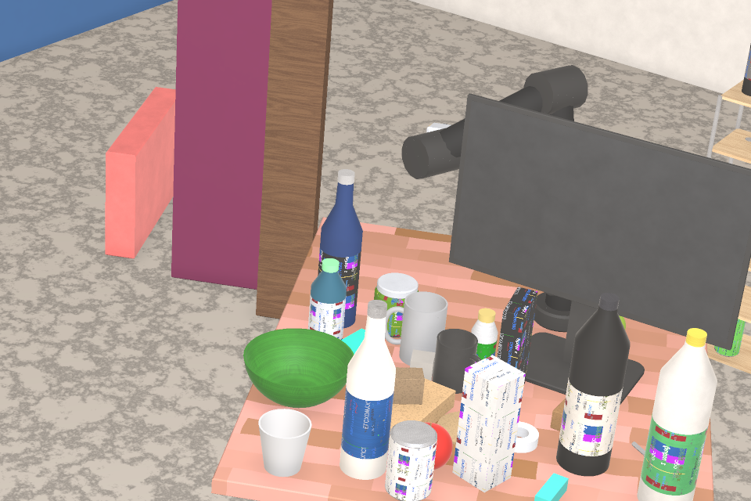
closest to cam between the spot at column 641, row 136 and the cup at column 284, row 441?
The cup at column 284, row 441.
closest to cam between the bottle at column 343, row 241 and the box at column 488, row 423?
The box.
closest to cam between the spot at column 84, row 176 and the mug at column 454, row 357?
The mug at column 454, row 357.
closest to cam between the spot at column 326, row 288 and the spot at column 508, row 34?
The spot at column 326, row 288.
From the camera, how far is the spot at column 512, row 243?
About 2.93 metres.
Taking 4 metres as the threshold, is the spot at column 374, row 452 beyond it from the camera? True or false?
False.
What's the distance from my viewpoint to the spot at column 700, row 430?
About 2.54 metres.
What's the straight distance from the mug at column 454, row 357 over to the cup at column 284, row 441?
About 0.40 metres.
